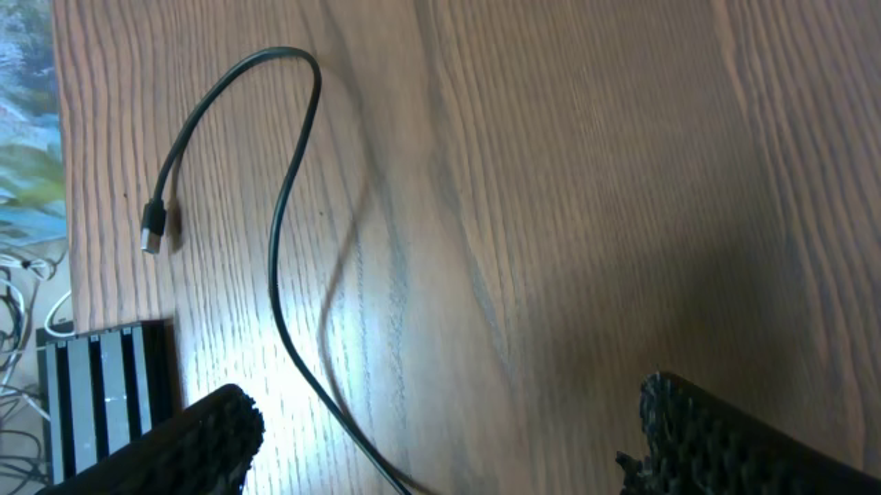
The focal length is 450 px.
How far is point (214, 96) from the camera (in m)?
0.298
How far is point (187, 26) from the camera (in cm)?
30.8
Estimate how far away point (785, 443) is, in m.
0.068
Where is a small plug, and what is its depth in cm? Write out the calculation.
Location: (154, 211)
Edges: (151, 253), (155, 201)
Size in pixels = √((155 − 151)² + (253 − 201)²) = 52 px
Real size ≈ 3.3 cm
Depth = focal length × real size ÷ size in pixels = 450 × 3.3 ÷ 52 = 28.6 cm
